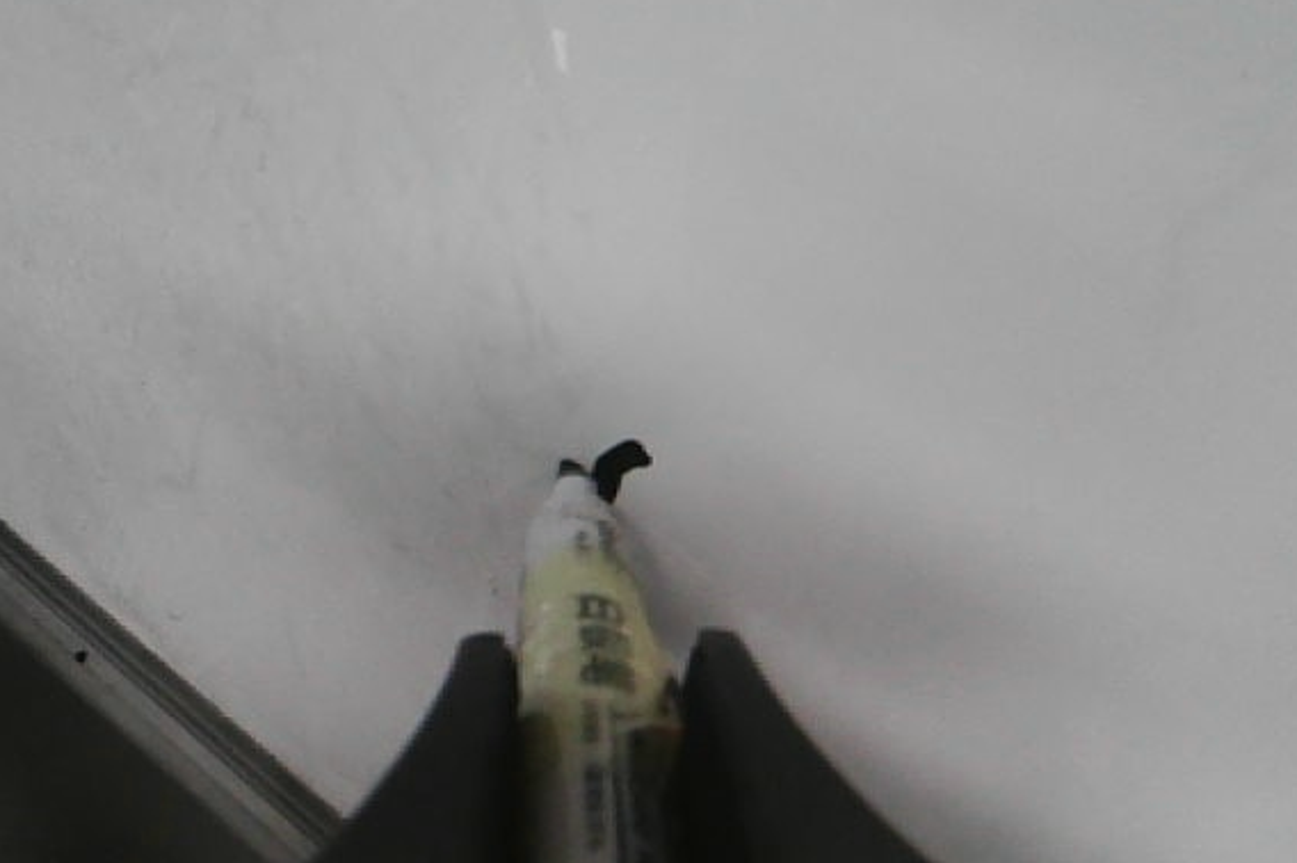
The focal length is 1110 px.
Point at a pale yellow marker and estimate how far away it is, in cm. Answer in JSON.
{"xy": [601, 718], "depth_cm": 9.7}
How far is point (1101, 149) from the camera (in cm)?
14.0
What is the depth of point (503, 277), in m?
0.183
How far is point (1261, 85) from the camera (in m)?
0.132
